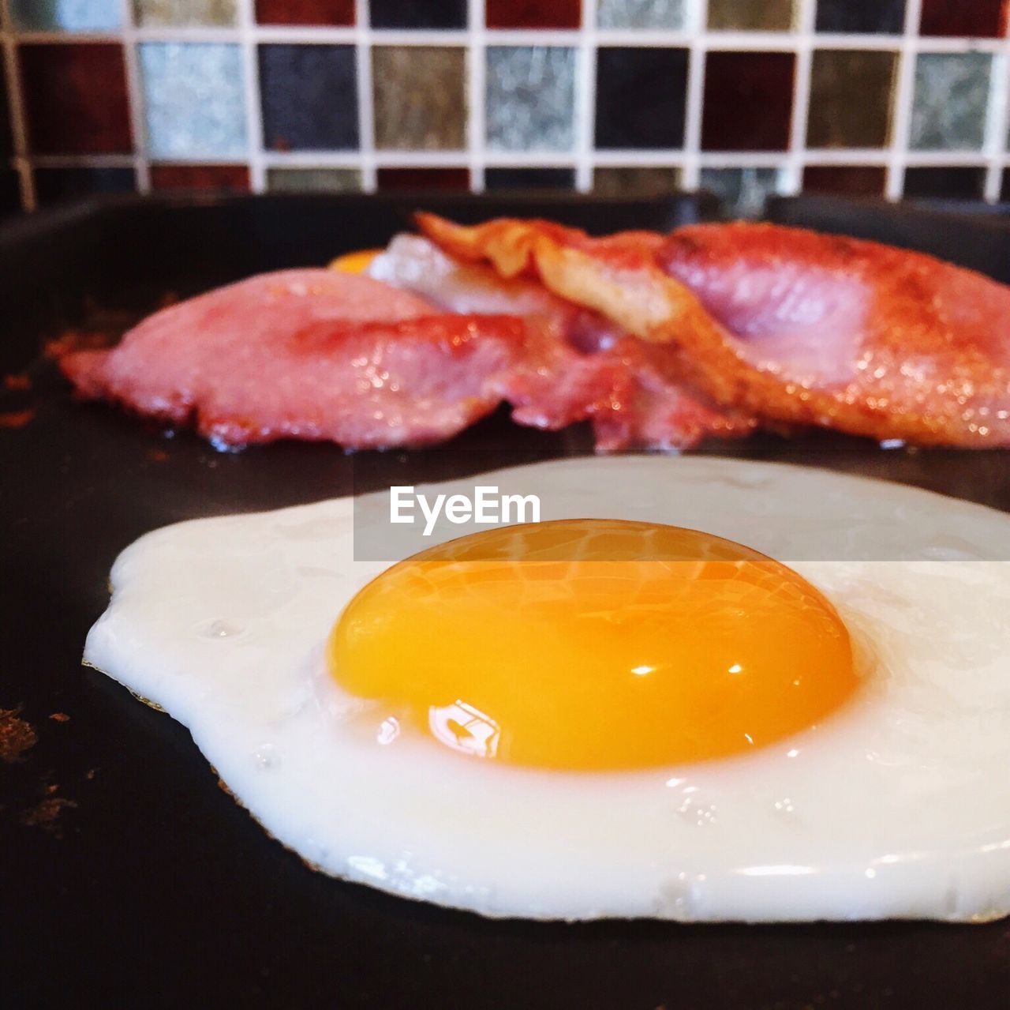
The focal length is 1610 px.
Can you estimate how far the egg yolk at (594, 644) is from the wall tile at (193, 99) (millimetres)? Roughly is fine. Reply in plain English. Between the wall tile at (193, 99) and the egg yolk at (594, 644), the distance is 198mm.
Are the camera and the red tile at (76, 98) less than 610mm apart? Yes.
Give the depth of the egg yolk at (594, 644) relative to the camera. (Unit: millimetres) Roughly is fine. Reply in plain English. Relative to the camera, the egg yolk at (594, 644) sits at a depth of 151mm.
Work out how far the wall tile at (193, 99) is from the camera's viewpoint. (Unit: millimetres) Roughly is fine. Reply in plain English. The picture puts the wall tile at (193, 99) at a depth of 312mm.
Which is at a greater distance from the camera, the spot at pixel (697, 710) or the spot at pixel (437, 13)? Reply in plain English. In this photo, of the spot at pixel (697, 710) and the spot at pixel (437, 13), the more distant one is the spot at pixel (437, 13).
